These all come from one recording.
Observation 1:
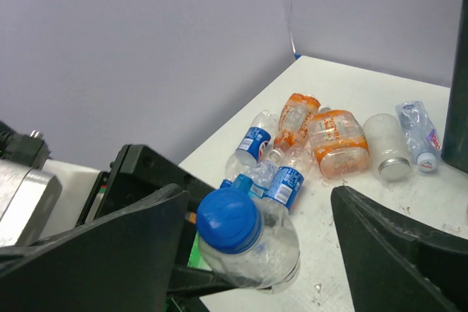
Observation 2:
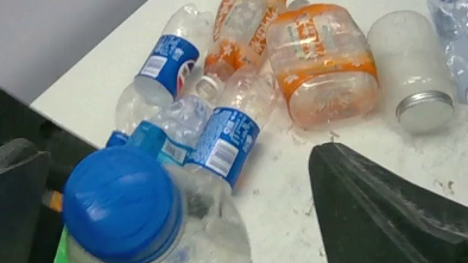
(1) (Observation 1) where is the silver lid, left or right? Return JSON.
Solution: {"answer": "right"}
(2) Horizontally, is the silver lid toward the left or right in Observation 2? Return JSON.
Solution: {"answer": "right"}
